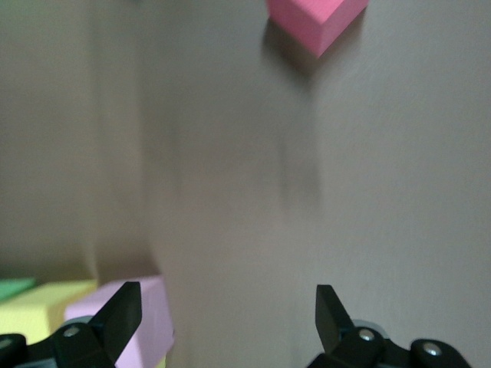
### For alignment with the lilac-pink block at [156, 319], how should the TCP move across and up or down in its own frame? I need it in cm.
7.0 cm to the left; 6.1 cm down.

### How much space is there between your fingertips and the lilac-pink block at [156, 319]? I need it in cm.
Approx. 12.9 cm.

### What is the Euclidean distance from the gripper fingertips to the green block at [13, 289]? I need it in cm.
Approx. 26.4 cm.

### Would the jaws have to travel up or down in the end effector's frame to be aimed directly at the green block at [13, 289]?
Down.

